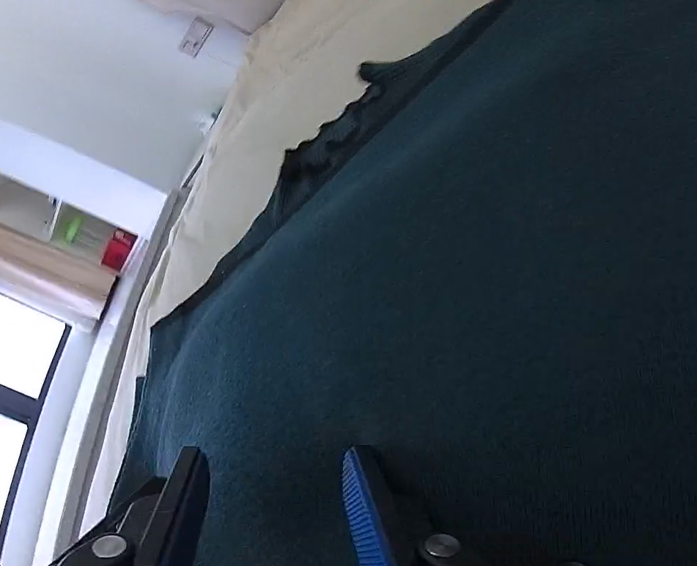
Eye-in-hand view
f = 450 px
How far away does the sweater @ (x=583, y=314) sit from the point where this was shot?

9.0 centimetres.

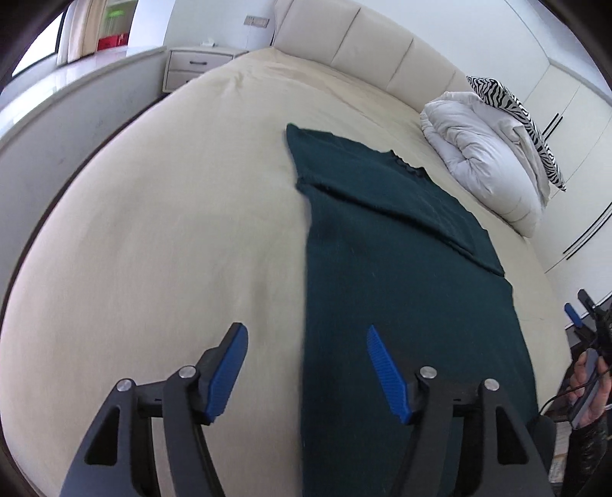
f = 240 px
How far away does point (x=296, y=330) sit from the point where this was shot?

15.0 centimetres.

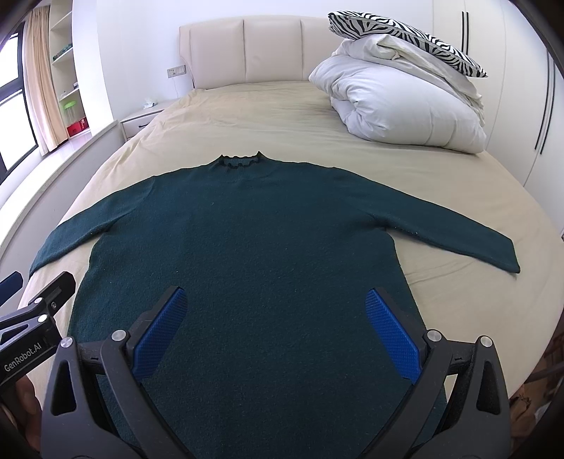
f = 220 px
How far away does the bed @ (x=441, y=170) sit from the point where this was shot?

47.3 centimetres.

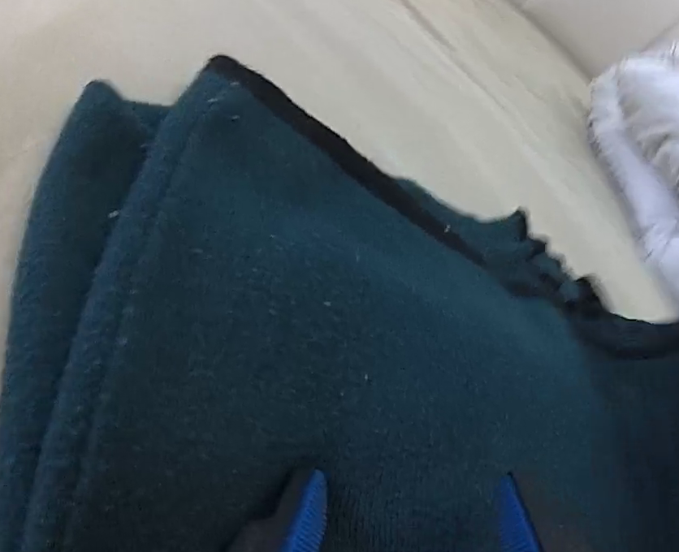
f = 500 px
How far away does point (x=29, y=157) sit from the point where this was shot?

11.8 centimetres.

